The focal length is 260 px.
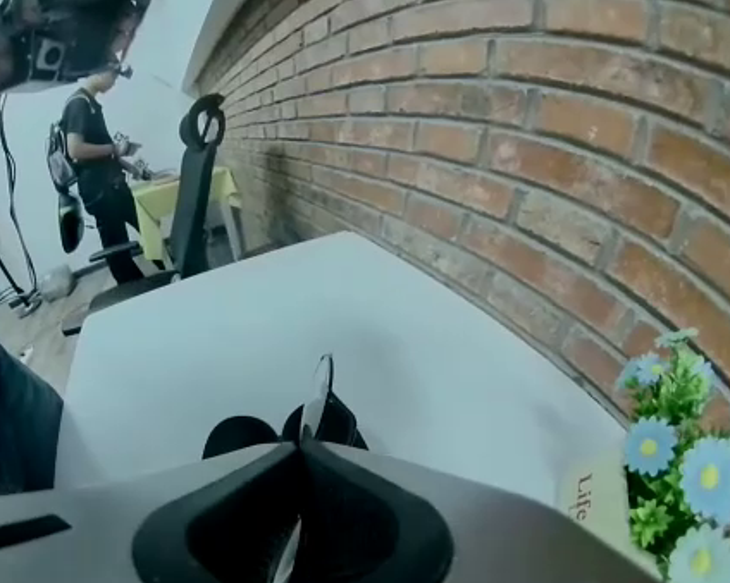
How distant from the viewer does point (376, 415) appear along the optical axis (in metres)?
0.25

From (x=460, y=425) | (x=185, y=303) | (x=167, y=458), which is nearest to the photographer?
(x=167, y=458)

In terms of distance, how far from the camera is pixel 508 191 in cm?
32.3

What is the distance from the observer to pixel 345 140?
0.54m

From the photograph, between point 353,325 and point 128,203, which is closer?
point 353,325

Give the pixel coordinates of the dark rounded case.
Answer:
(236, 439)

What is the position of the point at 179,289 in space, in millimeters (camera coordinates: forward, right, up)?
(390, -329, 9)

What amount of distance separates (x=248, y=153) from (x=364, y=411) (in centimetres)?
126.1

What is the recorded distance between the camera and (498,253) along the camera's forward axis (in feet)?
1.19

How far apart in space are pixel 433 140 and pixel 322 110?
13.06 inches

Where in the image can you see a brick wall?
[574, 133]

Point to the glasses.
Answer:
(319, 389)

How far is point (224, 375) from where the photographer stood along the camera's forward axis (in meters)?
0.27

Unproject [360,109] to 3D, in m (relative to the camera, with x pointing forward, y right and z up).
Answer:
(0.470, 0.006, 0.360)

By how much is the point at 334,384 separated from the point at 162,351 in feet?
0.79

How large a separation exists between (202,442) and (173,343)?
0.17 m

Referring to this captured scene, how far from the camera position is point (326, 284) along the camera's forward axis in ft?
1.43

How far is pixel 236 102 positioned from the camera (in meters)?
1.00

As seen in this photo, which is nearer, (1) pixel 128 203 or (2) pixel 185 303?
(2) pixel 185 303

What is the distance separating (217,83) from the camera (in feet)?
3.75
